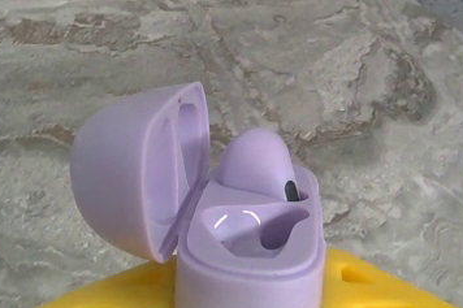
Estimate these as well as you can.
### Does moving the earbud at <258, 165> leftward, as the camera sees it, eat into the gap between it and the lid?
yes

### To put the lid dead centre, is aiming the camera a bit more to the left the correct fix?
yes

